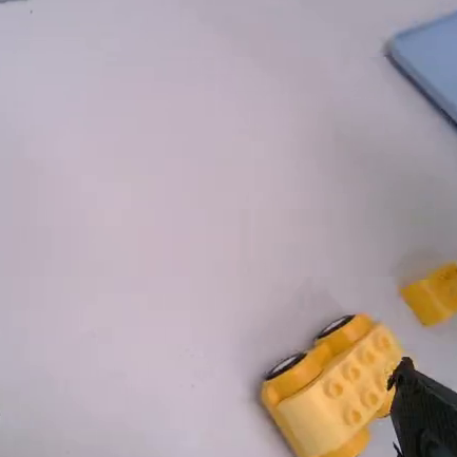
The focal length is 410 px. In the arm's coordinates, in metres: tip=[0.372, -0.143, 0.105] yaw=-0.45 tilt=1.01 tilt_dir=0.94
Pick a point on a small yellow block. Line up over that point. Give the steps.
Small yellow block: pixel (440, 294)
Where the gripper would land: (115, 444)
Offset right in the image ≈ 0.223 m
Offset up in the image ≈ 0.101 m
Image right, in the arm's axes = (cos(yaw), sin(yaw)) = (cos(-0.45), sin(-0.45)) = (0.900, -0.435)
Image up, in the arm's axes = (-sin(yaw), cos(yaw)) = (0.435, 0.900)
Move = offset right * image right + offset up * image up = 0.223 * (0.900, -0.435) + 0.101 * (0.435, 0.900) = (0.245, -0.006) m
Target = tip + move = (0.372, -0.143) + (0.245, -0.006) = (0.617, -0.149) m
Distance to move = sqrt(0.245^2 + (-0.006)^2) = 0.245 m
Lined up before the move (within 0.02 m)? 0.245 >= 0.02, so no
